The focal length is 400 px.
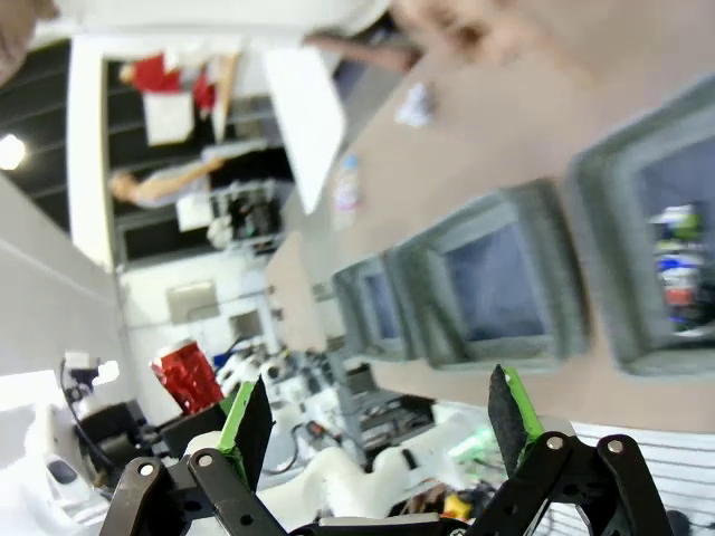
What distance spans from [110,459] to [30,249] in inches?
129.09

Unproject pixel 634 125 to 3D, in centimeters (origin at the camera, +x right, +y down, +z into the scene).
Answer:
(22.4, -12.2, 25.6)

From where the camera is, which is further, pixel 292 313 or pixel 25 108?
pixel 25 108

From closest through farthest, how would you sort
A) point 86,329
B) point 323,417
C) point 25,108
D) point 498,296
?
point 498,296
point 323,417
point 86,329
point 25,108

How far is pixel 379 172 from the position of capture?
0.84 meters

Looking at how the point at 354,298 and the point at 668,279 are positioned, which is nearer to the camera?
the point at 668,279

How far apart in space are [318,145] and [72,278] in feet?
11.22

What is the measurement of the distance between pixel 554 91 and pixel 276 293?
89.49 inches

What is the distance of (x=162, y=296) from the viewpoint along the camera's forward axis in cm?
551.3

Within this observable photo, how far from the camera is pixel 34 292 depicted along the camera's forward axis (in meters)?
2.48

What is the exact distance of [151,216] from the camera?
556.0cm

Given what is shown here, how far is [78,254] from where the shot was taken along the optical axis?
3803 millimetres

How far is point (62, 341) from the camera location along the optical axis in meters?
2.86

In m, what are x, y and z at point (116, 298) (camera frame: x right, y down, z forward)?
(-3.371, 0.292, 5.143)

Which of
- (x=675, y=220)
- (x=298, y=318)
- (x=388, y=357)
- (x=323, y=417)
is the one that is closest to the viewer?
(x=675, y=220)

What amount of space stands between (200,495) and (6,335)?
282.4 cm

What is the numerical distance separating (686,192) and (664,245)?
0.06 m

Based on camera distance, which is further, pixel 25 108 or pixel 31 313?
pixel 25 108

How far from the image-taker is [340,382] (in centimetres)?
192.7

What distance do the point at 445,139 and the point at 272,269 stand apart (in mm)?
2017

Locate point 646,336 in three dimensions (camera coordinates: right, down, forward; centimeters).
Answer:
(29.5, 5.9, 33.6)

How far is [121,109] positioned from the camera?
201.17 inches

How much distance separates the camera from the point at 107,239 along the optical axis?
4796 mm
